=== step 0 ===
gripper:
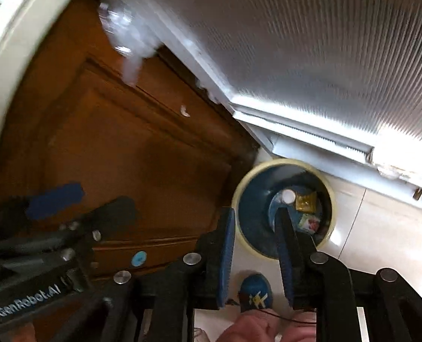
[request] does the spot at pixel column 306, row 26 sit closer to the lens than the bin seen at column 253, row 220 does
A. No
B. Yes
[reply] B
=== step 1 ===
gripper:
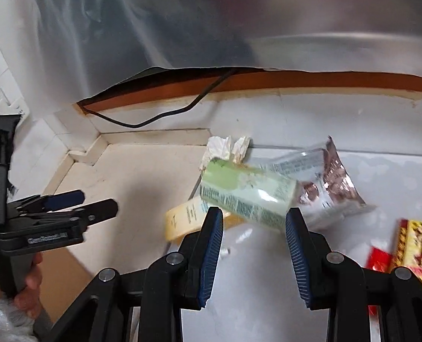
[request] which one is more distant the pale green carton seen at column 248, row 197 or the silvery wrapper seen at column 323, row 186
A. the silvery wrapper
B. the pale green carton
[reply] A
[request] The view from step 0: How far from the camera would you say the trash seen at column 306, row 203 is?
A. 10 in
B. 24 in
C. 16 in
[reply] B
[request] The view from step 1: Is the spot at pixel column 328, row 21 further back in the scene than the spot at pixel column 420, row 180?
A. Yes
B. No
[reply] B
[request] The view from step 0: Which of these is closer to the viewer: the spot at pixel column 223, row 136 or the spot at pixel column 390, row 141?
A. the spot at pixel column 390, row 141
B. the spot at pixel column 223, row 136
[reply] A
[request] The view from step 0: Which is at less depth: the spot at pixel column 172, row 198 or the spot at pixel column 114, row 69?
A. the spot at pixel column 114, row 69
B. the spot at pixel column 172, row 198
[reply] A
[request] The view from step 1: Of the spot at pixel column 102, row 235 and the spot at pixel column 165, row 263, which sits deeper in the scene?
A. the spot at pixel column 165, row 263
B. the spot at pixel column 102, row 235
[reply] B
